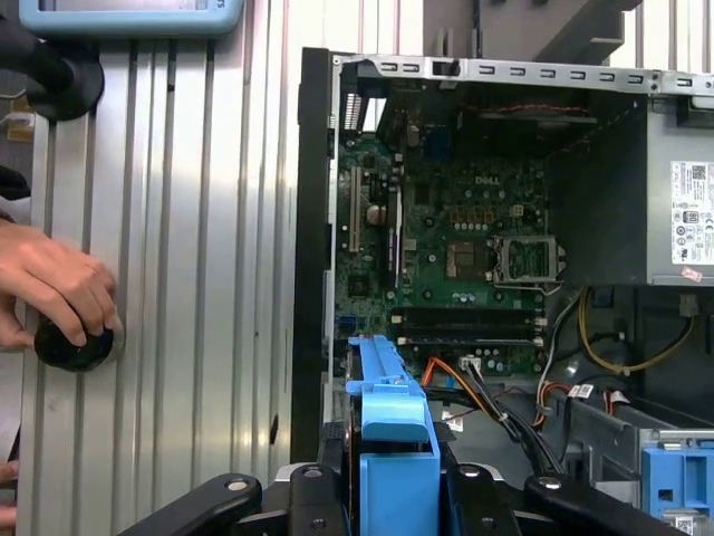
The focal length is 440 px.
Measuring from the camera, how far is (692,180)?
0.329 meters

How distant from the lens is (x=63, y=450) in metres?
0.448

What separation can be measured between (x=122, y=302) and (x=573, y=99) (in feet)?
1.490

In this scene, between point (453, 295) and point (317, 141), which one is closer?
point (317, 141)

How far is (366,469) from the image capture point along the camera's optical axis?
0.115 metres

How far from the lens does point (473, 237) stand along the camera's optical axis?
1.510ft

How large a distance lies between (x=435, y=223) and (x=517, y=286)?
0.106m

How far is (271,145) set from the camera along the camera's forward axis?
473 millimetres

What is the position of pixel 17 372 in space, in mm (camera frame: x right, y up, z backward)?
(-353, -104, -459)

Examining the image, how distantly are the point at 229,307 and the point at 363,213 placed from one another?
6.70 inches

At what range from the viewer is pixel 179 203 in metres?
0.465

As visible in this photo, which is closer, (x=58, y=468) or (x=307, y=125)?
(x=307, y=125)

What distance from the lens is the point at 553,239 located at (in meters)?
0.443

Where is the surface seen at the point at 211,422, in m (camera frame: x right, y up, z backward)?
(-0.148, -0.155, -0.458)

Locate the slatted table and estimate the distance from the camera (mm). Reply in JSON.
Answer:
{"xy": [201, 279], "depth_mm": 464}

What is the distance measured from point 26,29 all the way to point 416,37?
1.301 ft

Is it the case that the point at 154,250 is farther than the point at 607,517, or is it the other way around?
the point at 154,250

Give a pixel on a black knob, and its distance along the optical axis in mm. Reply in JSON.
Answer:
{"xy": [73, 347], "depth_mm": 402}

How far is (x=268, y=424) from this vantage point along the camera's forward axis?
461 mm
